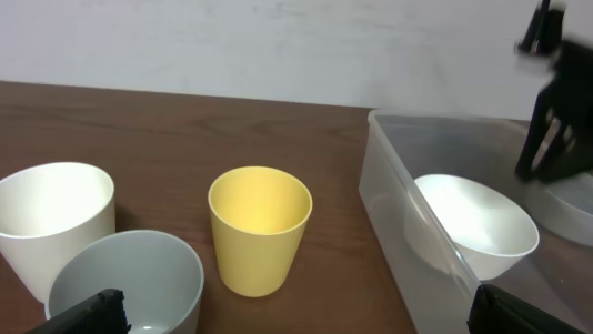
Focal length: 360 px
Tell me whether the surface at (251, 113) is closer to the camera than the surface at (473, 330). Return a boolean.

false

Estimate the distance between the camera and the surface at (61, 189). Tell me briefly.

26.3 centimeters, roughly.

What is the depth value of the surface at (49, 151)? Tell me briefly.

It's 41.1 centimeters away.

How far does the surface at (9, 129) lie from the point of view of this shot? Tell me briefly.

Approximately 43.5 centimeters.

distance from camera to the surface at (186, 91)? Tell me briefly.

Roughly 58.6 centimeters from the viewpoint.

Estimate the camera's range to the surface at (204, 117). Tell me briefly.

53.1 centimeters.

